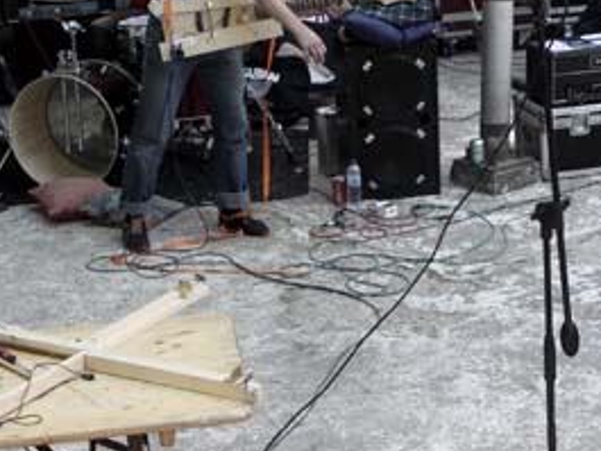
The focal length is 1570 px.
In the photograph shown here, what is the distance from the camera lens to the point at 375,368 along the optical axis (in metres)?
5.14

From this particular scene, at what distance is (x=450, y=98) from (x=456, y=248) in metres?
3.00

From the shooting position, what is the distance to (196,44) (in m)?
6.26

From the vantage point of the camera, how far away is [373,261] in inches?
247

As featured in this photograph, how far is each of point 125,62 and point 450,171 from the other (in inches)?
64.5

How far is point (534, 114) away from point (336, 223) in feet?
4.26

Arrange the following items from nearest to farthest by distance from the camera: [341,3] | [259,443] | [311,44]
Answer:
[259,443], [311,44], [341,3]

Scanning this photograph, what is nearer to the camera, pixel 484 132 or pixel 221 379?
pixel 221 379

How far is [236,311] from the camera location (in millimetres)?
5791

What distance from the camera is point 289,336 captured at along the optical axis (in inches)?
216

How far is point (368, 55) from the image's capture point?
7002 millimetres

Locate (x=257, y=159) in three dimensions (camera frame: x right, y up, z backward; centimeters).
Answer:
(-20, 30, -730)

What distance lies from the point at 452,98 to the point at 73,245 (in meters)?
3.26

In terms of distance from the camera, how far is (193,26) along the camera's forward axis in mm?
6306

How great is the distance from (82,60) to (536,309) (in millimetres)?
3424

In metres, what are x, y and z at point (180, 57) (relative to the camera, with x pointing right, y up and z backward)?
(-0.48, 0.67, -6.32)

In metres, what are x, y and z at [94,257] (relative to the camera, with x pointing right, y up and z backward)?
(-0.84, -0.13, -6.53)

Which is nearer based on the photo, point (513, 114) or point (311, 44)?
point (311, 44)

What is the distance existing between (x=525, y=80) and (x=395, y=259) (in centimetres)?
277

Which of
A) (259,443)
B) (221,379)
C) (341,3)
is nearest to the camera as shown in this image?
(221,379)

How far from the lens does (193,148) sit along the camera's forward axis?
744cm

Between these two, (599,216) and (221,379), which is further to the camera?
(599,216)

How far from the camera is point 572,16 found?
10243 mm
